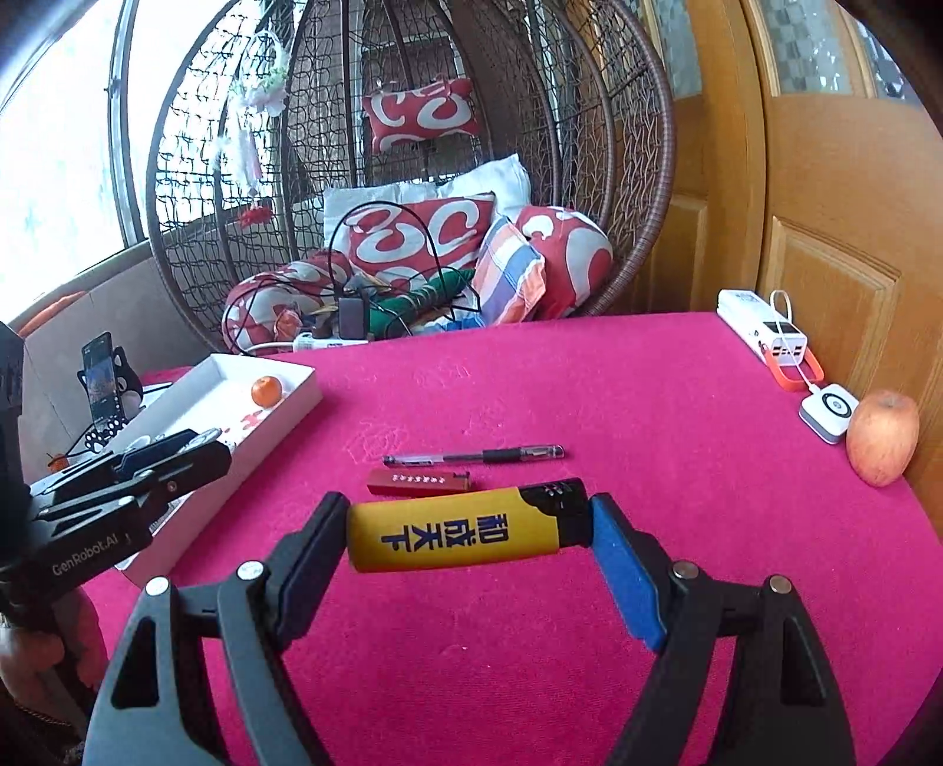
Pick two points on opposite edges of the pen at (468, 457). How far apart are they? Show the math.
Actual span ≈ 14.6 cm
Endpoints: (384, 463), (564, 451)
Span in the image = sqrt((564 - 384)^2 + (463 - 451)^2) = 180 px
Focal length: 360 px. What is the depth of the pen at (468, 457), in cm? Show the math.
Distance = focal length * actual span / span in the image = 360 * 14.6 / 180 = 29.2 cm
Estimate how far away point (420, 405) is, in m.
0.36
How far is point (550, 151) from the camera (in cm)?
73.4
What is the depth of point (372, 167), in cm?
90.5
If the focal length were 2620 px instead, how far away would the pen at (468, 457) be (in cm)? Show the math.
Distance = focal length * actual span / span in the image = 2620 * 14.6 / 180 = 212.5 cm
